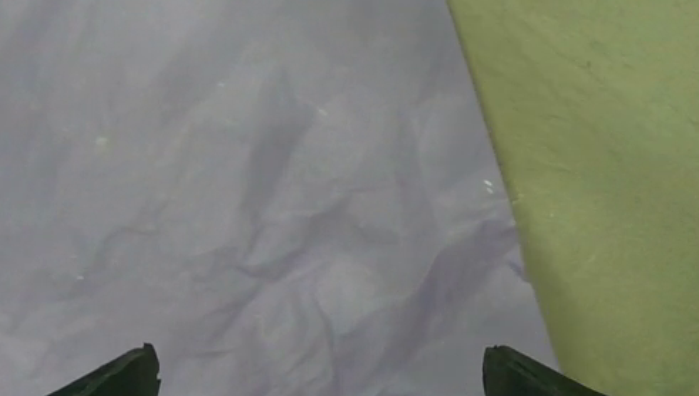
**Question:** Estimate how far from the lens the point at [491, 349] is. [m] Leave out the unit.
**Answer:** 0.144

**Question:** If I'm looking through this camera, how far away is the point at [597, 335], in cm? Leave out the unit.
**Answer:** 21.8

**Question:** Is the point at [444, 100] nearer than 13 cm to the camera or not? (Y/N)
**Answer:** N

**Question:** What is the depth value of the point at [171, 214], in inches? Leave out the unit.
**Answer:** 8.7

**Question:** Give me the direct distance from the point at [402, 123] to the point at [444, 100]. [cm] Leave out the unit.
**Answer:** 1.6

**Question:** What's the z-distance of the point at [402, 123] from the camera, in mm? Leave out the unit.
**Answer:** 208

